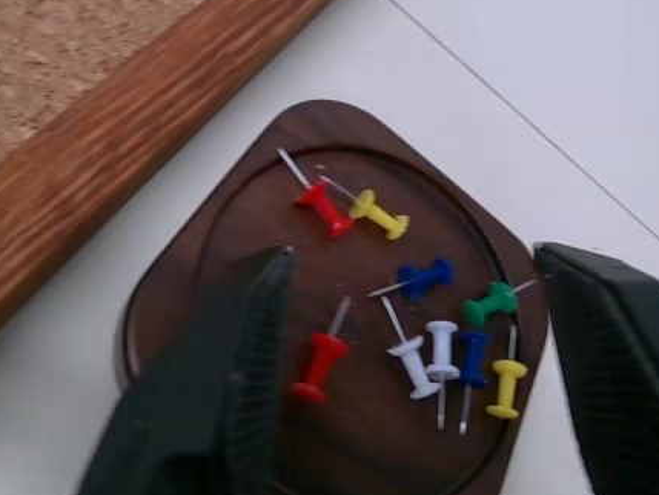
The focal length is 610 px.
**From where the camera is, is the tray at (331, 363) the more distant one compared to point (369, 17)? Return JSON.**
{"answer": false}

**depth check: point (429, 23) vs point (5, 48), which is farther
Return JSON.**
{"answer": "point (429, 23)"}

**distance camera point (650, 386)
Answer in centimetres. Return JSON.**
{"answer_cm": 6.4}

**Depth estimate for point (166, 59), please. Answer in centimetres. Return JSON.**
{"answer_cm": 12.9}

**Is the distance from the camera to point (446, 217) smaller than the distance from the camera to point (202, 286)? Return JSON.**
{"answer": false}

